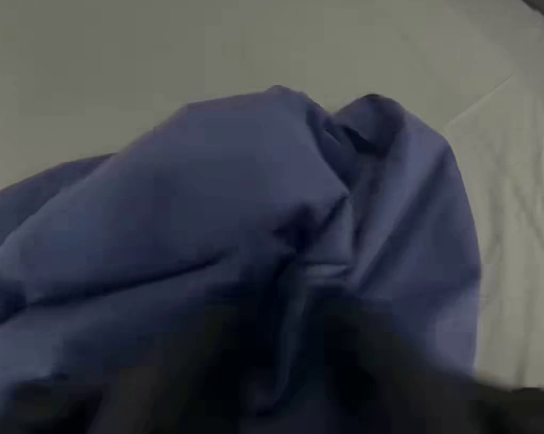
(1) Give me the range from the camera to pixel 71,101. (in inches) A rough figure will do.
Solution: That's 7 in.
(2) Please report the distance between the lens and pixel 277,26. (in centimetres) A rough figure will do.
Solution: The depth is 23 cm.
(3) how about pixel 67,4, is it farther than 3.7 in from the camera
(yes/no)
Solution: Yes
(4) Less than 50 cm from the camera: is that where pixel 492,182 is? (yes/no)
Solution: Yes
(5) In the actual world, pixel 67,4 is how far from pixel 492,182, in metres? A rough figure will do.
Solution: I get 0.46 m.
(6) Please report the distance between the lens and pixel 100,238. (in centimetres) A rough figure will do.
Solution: 11 cm from the camera.
